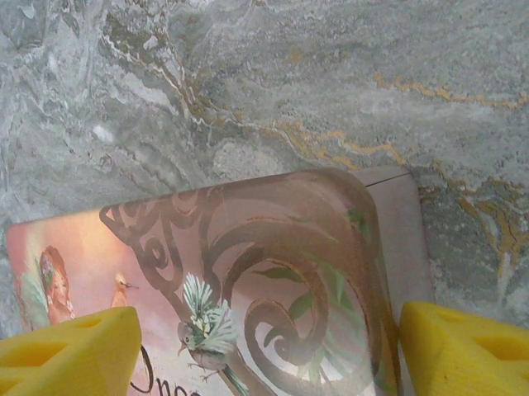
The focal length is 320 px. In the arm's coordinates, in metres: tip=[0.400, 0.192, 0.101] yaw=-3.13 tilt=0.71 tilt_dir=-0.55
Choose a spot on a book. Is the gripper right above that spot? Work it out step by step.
Book: at (252, 280)
Going straight down, the gripper lands at: (269, 320)
Offset right in the image ~ -0.004 m
Offset up in the image ~ 0.012 m
Image right, in the arm's axes = (cos(yaw), sin(yaw)) = (cos(-3.13), sin(-3.13)) = (-1.000, -0.012)
Image up, in the arm's axes = (-sin(yaw), cos(yaw)) = (0.012, -1.000)
Move = offset right * image right + offset up * image up = -0.004 * (-1.000, -0.012) + 0.012 * (0.012, -1.000) = (0.004, -0.012) m
Goal = tip + move = (0.400, 0.192) + (0.004, -0.012) = (0.404, 0.180) m
Length of the move = sqrt(0.004**2 + (-0.012)**2) = 0.013 m
Lined up (within 0.02 m)? 0.013 < 0.02, so yes
